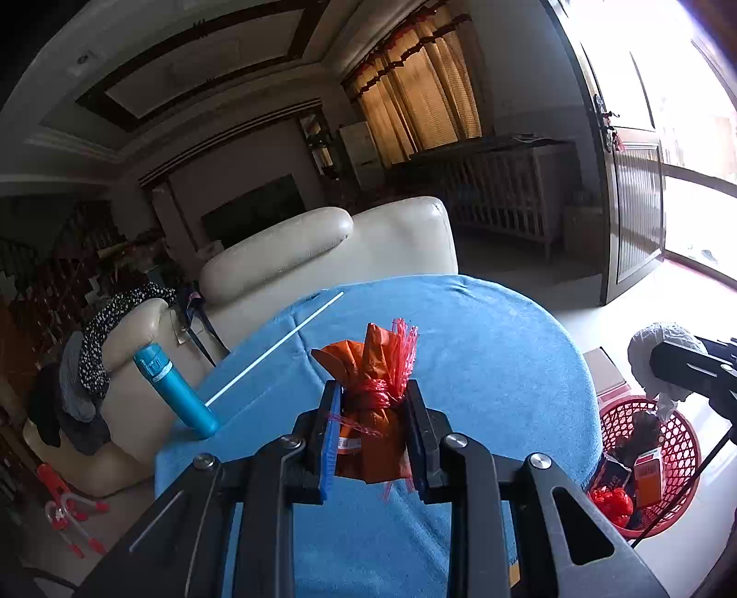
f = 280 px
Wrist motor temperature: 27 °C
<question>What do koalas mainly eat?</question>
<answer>Koalas mainly eat eucalyptus leaves.</answer>
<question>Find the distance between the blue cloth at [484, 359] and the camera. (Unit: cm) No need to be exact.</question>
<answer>44</answer>
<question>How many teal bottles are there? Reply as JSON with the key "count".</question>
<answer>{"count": 1}</answer>
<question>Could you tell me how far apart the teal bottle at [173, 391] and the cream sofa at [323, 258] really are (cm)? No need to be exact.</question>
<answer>59</answer>
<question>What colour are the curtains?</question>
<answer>Golden yellow</answer>
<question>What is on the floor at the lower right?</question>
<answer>It is a red plastic basket with things in it.</answer>
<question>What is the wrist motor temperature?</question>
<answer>The wrist motor temperature is 27 °C.</answer>
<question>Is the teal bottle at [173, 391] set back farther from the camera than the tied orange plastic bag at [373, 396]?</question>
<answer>yes</answer>
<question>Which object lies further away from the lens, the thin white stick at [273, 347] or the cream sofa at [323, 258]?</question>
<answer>cream sofa</answer>
